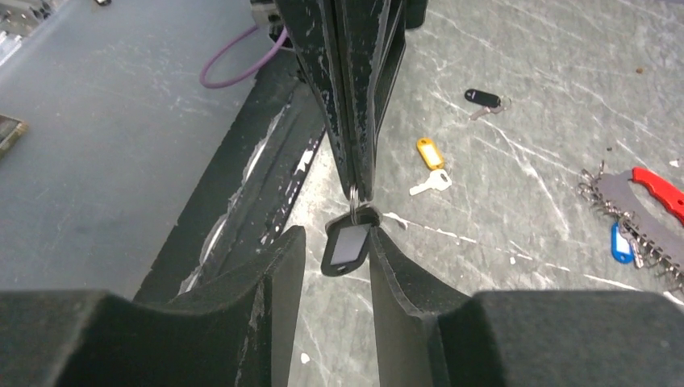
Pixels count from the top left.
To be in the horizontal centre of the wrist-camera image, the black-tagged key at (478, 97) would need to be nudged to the left.
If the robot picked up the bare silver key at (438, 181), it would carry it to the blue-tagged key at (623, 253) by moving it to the right in the frame.
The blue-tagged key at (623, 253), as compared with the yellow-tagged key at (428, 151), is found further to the right in the image.
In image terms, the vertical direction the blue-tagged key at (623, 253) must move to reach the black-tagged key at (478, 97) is up.
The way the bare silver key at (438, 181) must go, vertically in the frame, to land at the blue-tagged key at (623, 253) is down.
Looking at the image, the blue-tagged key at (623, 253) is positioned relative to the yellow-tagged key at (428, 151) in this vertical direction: down.
